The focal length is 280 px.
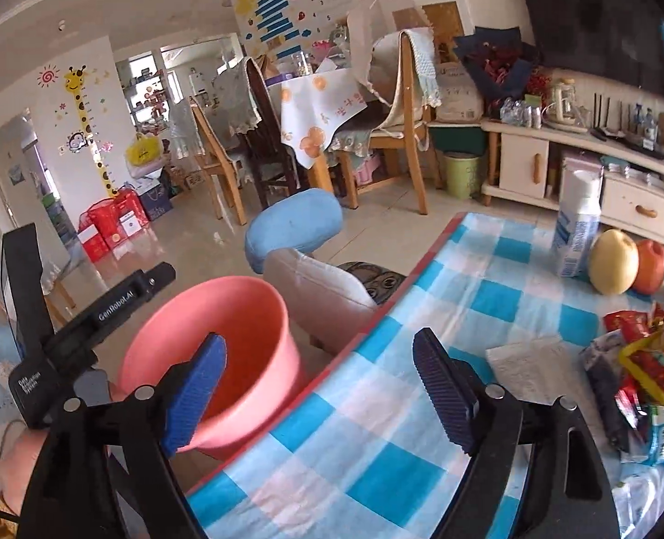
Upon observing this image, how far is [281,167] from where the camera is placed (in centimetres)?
147.1

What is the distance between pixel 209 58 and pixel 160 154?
2804mm

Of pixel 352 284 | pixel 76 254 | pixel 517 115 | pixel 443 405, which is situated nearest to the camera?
pixel 443 405

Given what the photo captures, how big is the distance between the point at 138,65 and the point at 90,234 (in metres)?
2.565

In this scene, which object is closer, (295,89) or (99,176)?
(295,89)

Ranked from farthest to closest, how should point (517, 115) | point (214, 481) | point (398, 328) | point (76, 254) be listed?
point (76, 254)
point (517, 115)
point (398, 328)
point (214, 481)

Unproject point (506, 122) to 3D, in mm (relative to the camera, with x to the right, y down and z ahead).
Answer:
(787, -641, 957)

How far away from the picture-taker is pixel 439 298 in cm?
30.9

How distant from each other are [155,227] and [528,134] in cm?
289.9

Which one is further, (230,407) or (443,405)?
(230,407)

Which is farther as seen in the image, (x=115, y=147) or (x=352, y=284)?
(x=115, y=147)

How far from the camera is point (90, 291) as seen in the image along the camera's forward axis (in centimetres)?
155.9

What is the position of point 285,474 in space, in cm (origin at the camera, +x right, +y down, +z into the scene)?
(-3.5, 16.8, 18.4)

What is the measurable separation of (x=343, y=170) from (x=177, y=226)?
1542 mm

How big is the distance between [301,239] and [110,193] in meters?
2.918

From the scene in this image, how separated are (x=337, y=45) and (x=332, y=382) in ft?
4.379

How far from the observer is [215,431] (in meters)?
0.181

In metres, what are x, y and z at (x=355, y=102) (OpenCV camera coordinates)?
(0.116, -0.763, 1.131)

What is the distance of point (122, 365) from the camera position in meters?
0.241

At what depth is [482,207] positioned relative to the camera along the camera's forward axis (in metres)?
1.285

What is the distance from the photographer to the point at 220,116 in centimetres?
142.4

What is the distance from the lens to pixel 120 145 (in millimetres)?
2185

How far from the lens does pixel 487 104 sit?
42.18 inches
